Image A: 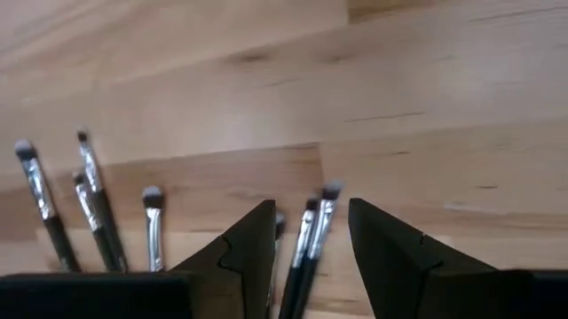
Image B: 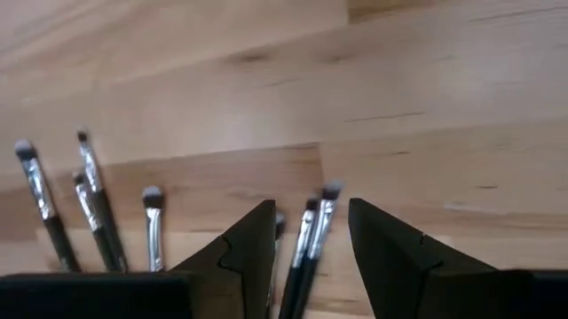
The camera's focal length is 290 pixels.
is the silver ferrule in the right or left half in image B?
left
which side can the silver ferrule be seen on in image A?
left
